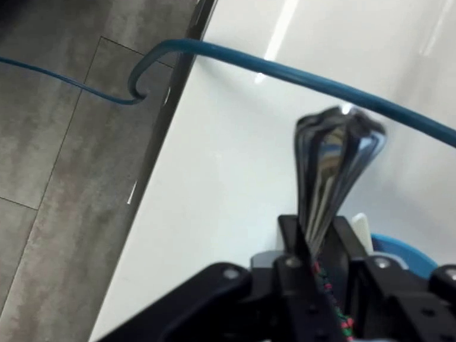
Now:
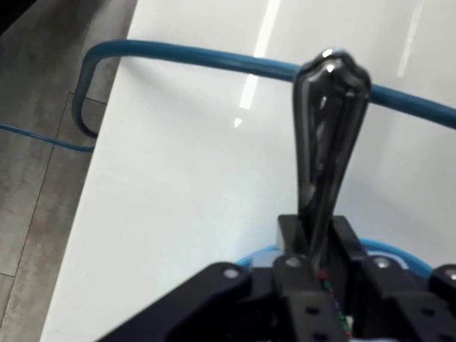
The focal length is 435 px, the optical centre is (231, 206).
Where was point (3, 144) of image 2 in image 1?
[34, 82]
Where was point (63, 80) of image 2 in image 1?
[96, 23]
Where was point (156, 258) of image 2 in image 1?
[209, 228]
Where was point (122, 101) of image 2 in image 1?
[194, 93]
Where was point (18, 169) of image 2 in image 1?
[47, 107]
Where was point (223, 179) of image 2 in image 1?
[271, 168]
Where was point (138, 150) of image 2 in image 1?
[203, 137]
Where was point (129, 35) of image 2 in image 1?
[206, 36]
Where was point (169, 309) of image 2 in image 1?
on the gripper
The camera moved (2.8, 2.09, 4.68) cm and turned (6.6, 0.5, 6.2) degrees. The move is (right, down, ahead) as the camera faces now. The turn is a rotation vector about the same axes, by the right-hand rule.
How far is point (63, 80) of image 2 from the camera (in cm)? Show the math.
Same point in image 1: (96, 23)
Lens distortion: small
Without the rotation = (96, 23) rotated by (-6.6, -0.5, -6.2) degrees = (81, 94)
Disparity in x = 81 - 63 = 18 px
Pixels from centre = 81 - 231 = -150 px
Depth = (focal length * move right - pixels from centre * move ahead) / disparity = (435 * 2.8 - (-150) * 4.68) / 18 = (1218 - (-702)) / 18 = 1920 / 18 = 106.7 cm
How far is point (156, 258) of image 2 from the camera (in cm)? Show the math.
Same point in image 1: (209, 228)
Lens distortion: small
Without the rotation = (209, 228) rotated by (-6.6, -0.5, -6.2) degrees = (210, 281)
Disparity in x = 210 - 156 = 54 px
Pixels from centre = 210 - 231 = -21 px
Depth = (focal length * move right - pixels from centre * move ahead) / disparity = (435 * 2.8 - (-21) * 4.68) / 54 = (1218 - (-98.28)) / 54 = 1316.28 / 54 = 24.4 cm
